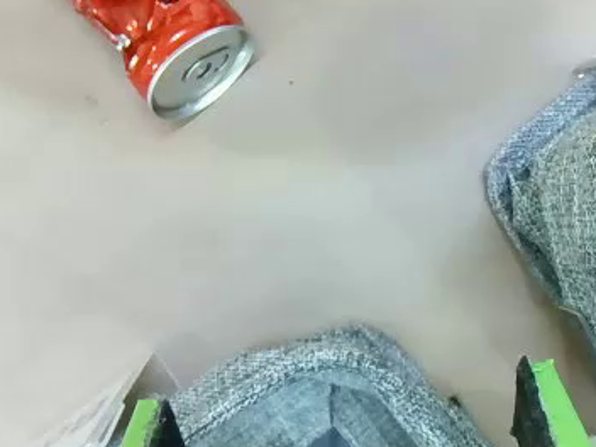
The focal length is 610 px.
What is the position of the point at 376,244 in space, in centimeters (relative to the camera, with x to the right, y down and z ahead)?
(3.2, 0.9, 24.9)

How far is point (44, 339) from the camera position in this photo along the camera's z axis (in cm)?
27.3

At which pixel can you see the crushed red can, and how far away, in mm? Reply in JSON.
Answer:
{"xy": [137, 2], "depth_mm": 237}

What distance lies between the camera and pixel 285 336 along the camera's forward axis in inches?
9.92

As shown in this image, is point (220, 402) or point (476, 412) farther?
point (476, 412)

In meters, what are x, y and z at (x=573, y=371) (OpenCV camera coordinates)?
(0.112, 0.060, 0.228)

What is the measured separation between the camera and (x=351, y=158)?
0.255m

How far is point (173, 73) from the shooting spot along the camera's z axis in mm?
234

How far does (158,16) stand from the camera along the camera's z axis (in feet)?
0.760

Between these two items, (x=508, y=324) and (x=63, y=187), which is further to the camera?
(x=63, y=187)

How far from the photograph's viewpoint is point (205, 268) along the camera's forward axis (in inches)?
10.29

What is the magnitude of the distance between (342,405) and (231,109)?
13.5cm

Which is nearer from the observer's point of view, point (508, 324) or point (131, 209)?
point (508, 324)

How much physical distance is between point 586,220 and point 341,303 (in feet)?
0.403

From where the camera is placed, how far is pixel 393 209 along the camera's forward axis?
249 mm

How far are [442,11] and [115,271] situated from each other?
0.186 metres

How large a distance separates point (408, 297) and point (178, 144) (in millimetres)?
120

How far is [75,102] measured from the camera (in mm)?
283
